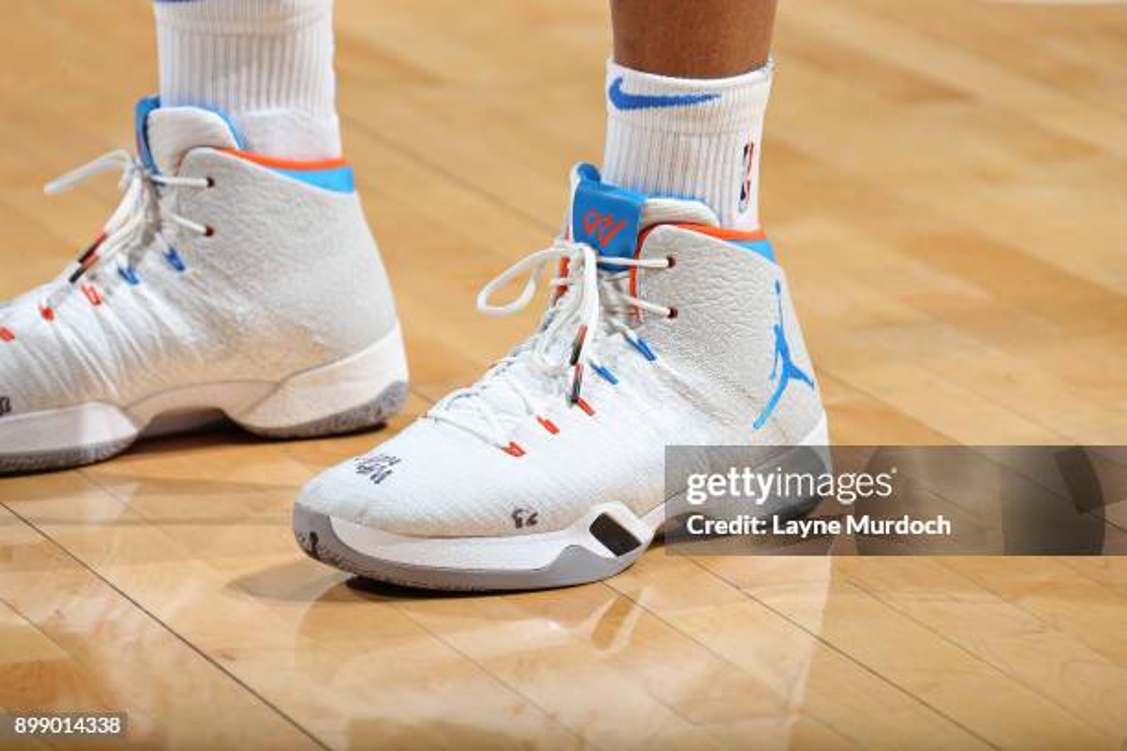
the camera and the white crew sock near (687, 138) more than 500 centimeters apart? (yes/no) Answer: no
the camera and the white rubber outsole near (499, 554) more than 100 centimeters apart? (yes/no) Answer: yes
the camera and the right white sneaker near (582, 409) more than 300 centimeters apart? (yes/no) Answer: no
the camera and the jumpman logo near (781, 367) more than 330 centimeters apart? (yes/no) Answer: no
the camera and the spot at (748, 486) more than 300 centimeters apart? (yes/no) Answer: no
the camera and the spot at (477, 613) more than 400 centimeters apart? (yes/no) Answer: no
